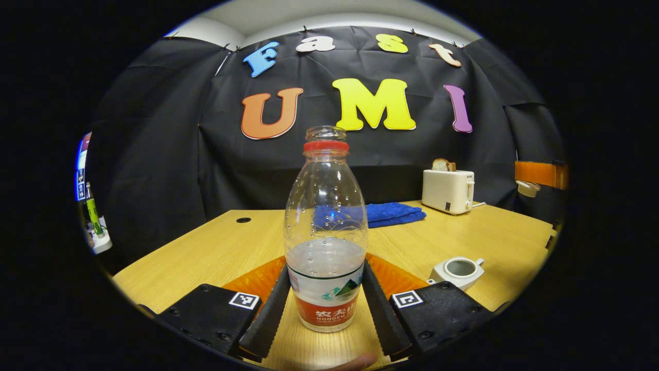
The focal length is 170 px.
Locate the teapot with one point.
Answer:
[457, 271]

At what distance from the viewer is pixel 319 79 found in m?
0.530

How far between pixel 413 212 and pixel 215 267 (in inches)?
18.19

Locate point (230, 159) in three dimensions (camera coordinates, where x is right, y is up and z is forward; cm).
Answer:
(-38.5, 12.9, 55.5)

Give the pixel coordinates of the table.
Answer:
(494, 242)

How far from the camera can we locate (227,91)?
53.3 centimetres

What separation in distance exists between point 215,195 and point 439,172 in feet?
2.782

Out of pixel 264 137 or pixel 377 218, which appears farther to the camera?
pixel 264 137

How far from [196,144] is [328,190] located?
747 millimetres

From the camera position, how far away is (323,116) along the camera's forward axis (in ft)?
1.785

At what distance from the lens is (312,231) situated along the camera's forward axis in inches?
3.37

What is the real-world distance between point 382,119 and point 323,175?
56.2 centimetres

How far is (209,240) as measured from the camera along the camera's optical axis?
28.3cm

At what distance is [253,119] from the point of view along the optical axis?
55.0cm

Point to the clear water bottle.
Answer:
[325,242]

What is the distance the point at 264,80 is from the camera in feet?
1.781

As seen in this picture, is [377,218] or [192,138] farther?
[192,138]

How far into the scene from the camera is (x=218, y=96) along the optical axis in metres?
0.526

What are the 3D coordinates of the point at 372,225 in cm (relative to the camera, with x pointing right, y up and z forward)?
(10.1, -9.8, 36.0)
